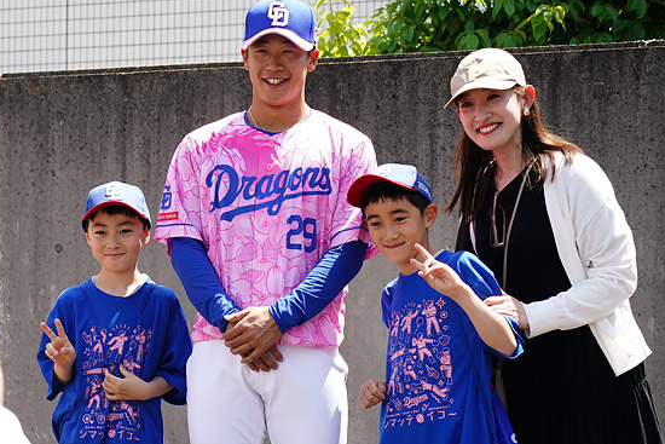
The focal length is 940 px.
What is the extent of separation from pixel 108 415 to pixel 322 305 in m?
0.99

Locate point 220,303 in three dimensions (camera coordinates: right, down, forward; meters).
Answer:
(-0.39, 0.28, 3.25)

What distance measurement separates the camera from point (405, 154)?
4.64m

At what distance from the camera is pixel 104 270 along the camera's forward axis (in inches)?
151

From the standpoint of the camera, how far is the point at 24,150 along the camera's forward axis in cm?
508

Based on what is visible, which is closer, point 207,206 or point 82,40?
point 207,206

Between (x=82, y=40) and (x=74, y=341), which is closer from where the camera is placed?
(x=74, y=341)

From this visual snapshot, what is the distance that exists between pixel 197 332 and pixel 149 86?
6.50 ft

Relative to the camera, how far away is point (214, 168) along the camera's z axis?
3432 millimetres

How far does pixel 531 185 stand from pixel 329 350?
3.04ft

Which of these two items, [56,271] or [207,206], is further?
[56,271]

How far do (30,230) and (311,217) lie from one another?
2.25 meters

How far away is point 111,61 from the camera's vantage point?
594 centimetres

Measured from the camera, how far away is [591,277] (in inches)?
119

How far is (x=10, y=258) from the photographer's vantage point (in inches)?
198

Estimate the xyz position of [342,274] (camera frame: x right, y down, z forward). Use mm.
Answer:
(37, 185, 3334)

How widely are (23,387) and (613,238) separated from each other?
3323 millimetres

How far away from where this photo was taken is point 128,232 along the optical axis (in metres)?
3.84

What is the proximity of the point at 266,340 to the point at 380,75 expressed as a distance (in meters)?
1.94

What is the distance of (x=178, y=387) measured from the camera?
3709 mm

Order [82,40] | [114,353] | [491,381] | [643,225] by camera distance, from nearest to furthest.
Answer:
[491,381]
[114,353]
[643,225]
[82,40]

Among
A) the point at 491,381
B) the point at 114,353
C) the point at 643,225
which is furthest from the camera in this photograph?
the point at 643,225

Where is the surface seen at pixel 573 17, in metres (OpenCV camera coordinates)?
(1.42, -1.21, 5.52)
